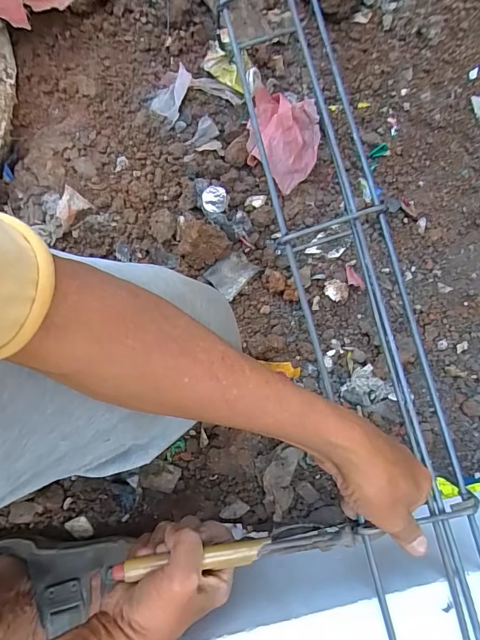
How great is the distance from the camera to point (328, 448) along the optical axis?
0.32 m

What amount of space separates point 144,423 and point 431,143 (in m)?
0.66

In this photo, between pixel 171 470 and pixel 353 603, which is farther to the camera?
pixel 171 470

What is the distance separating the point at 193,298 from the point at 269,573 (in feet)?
1.12

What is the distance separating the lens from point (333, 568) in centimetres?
45.3

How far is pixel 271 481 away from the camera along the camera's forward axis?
533 mm

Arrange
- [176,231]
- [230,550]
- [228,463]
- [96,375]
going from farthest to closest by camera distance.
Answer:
[176,231] → [228,463] → [230,550] → [96,375]

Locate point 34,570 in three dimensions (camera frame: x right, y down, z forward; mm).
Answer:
(-260, 317, 506)

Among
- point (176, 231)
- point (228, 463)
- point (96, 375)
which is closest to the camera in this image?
point (96, 375)

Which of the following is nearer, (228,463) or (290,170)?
(228,463)

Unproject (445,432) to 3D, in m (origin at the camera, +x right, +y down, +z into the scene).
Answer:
(0.310, 0.169, 0.602)

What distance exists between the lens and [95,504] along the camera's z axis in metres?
0.57

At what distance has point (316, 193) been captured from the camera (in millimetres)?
674

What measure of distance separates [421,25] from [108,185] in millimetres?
631

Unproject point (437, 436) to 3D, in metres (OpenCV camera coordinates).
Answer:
(0.295, 0.174, 0.597)

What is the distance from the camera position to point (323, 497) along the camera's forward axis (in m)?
0.58

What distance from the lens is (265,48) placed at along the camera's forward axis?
0.70m

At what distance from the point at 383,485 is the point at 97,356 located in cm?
24.2

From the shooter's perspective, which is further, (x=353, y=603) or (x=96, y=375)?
(x=353, y=603)

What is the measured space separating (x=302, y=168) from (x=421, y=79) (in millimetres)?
290

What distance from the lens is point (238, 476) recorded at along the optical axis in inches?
22.37

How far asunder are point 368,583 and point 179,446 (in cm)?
29.3

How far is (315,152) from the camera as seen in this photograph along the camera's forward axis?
658 millimetres
